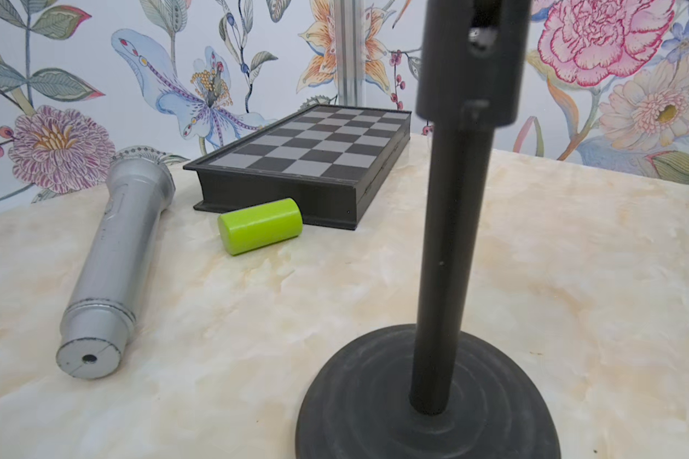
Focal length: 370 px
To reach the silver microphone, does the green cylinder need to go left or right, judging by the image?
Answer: left
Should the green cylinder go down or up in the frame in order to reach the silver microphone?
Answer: down
